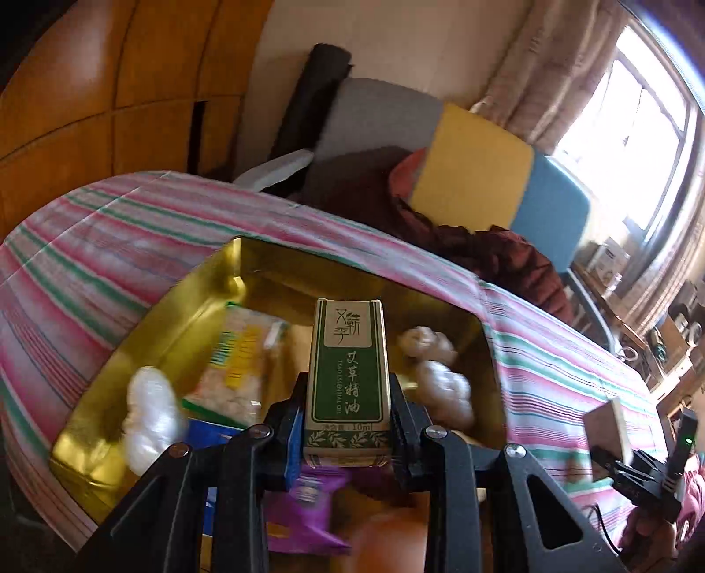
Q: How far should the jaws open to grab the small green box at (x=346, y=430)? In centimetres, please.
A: About 3.0 centimetres
